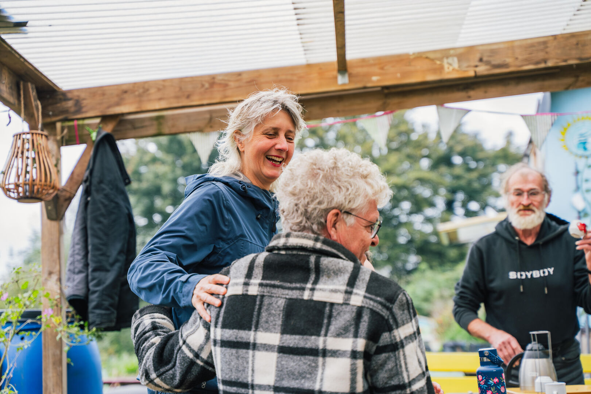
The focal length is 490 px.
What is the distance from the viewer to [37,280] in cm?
309

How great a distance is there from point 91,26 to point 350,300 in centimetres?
246

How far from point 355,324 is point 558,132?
151 inches

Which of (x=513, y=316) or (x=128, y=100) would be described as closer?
(x=513, y=316)

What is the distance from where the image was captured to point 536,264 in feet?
9.40

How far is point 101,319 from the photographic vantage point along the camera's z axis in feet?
9.72

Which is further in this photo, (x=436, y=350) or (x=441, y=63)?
(x=436, y=350)

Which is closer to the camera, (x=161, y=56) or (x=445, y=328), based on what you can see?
(x=161, y=56)

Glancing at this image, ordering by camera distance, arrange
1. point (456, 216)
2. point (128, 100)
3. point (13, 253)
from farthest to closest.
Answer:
point (13, 253) → point (456, 216) → point (128, 100)

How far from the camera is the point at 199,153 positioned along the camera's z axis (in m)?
3.67

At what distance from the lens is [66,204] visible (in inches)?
130

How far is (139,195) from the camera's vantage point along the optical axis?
55.4 feet

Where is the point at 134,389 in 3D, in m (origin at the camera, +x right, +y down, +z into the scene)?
(-1.70, 2.03, 5.18)

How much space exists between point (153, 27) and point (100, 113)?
2.69 ft

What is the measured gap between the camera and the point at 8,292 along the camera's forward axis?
2.74 meters

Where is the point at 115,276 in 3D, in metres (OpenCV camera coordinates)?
(-1.12, 0.50, 3.06)

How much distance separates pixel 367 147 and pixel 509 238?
14052 millimetres

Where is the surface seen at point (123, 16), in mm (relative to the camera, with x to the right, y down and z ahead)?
(-947, -995, 2697)

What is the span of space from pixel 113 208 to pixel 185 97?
34.4 inches

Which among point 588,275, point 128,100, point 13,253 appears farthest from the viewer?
point 13,253

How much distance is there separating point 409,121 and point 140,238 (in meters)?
10.3

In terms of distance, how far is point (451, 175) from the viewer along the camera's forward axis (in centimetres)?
1738

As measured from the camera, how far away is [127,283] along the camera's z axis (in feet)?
10.3
